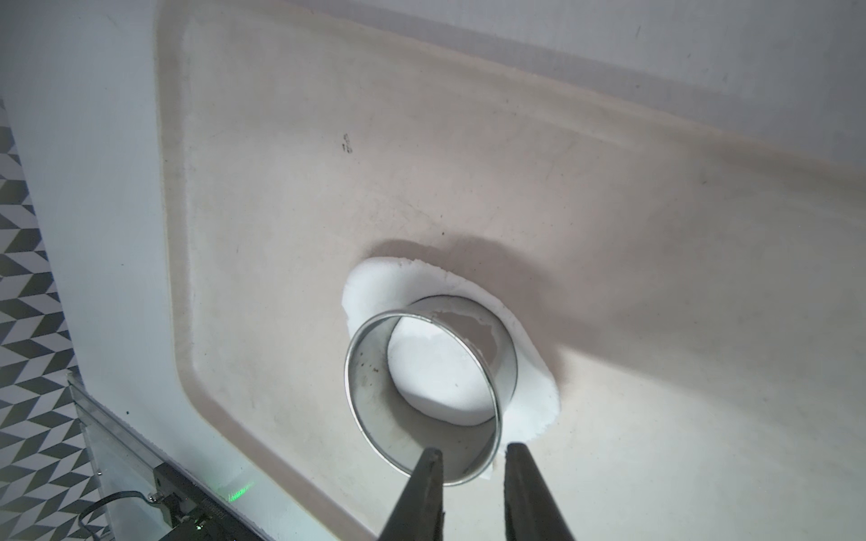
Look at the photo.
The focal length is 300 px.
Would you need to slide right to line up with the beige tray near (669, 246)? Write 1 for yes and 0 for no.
1
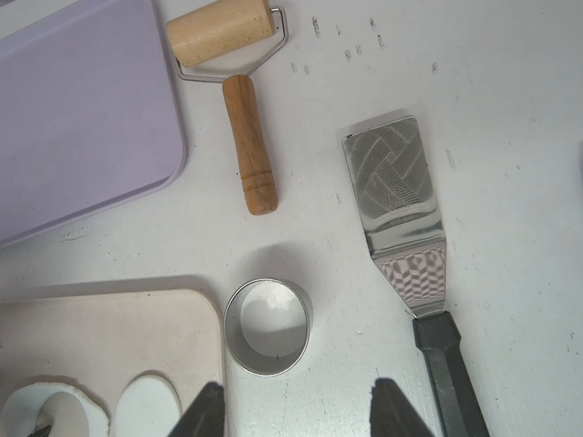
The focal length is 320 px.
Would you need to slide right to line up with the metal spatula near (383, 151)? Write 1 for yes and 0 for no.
1
